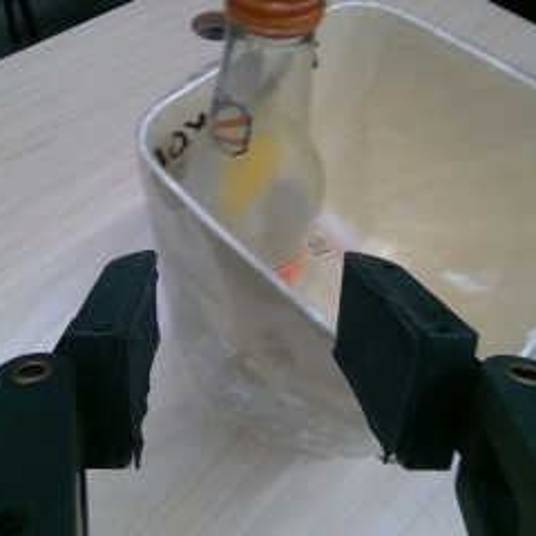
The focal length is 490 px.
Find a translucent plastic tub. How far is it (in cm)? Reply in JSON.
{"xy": [490, 184], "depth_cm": 24.7}
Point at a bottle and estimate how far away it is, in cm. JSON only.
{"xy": [253, 179], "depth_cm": 17.5}
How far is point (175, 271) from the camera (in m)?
0.202
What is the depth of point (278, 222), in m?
0.191
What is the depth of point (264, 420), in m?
0.197
